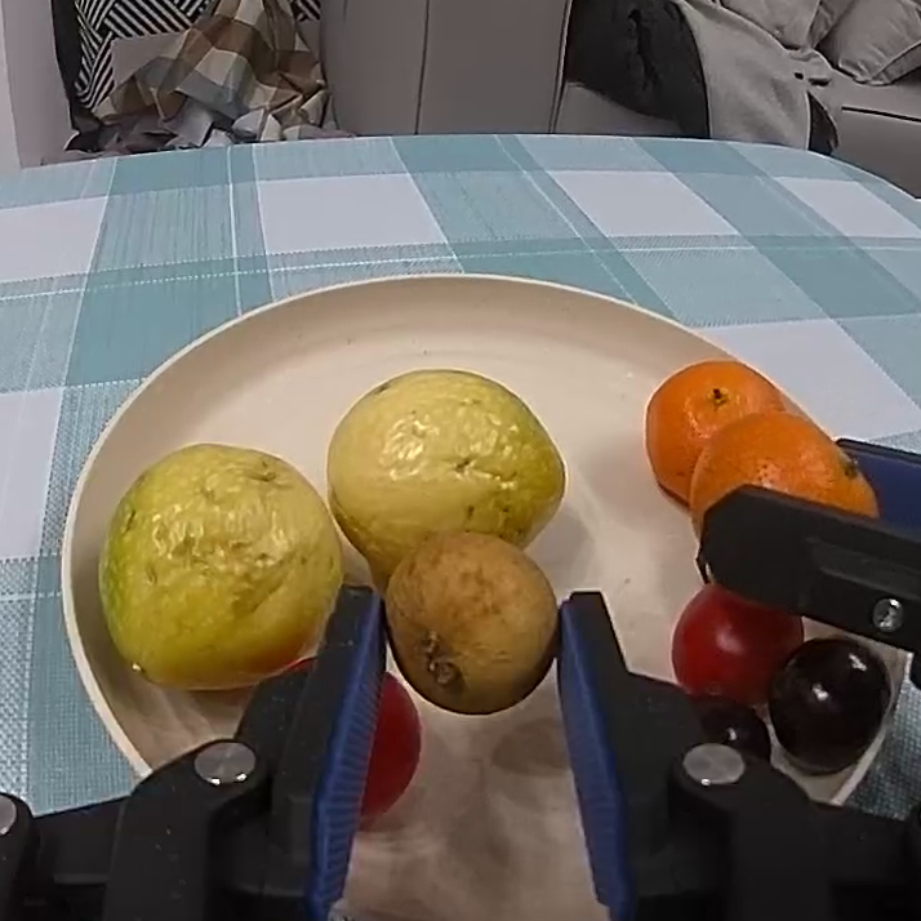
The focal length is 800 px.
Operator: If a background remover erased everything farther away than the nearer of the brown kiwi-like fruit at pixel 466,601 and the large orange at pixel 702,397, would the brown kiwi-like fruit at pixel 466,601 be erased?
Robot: no
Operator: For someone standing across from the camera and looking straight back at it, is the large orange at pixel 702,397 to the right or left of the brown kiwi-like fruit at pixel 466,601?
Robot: left
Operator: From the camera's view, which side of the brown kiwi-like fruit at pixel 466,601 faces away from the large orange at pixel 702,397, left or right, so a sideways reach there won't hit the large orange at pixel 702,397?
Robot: left
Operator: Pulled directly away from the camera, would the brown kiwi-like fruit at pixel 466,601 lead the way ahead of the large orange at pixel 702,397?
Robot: no
